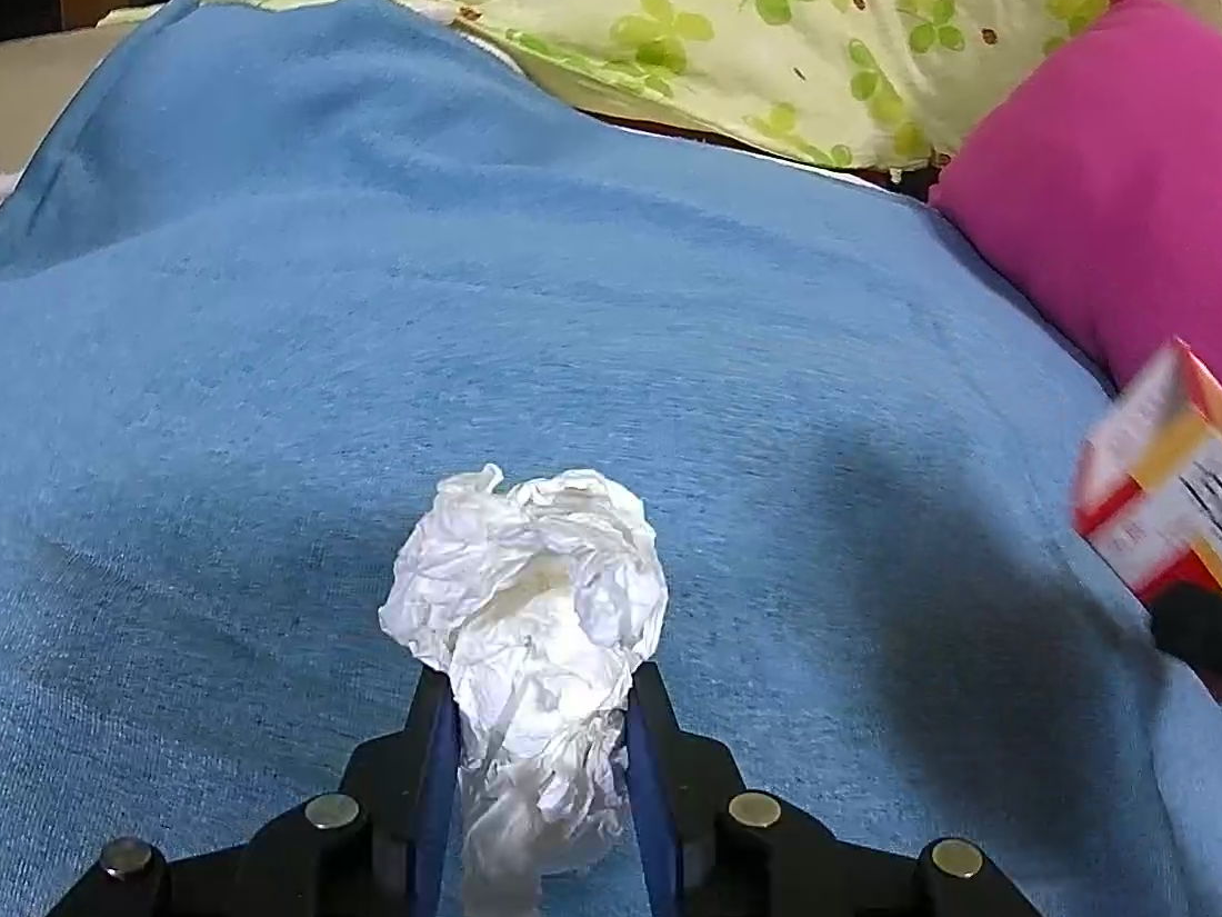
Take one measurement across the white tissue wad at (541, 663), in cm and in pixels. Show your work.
Physical size: about 7.3 cm
Endpoints: (484, 468), (599, 857)
Apparent size = sqrt((599 - 484)^2 + (857 - 468)^2) = 406 px
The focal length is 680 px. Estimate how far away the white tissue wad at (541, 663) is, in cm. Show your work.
Depth = focal length * physical size / apparent size = 680 * 7.3 / 406 = 12.2 cm
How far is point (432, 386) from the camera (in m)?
0.222
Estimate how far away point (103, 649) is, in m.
0.144
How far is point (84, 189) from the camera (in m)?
0.297
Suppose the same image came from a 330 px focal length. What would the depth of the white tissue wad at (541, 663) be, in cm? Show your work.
Depth = focal length * physical size / apparent size = 330 * 7.3 / 406 = 5.9 cm
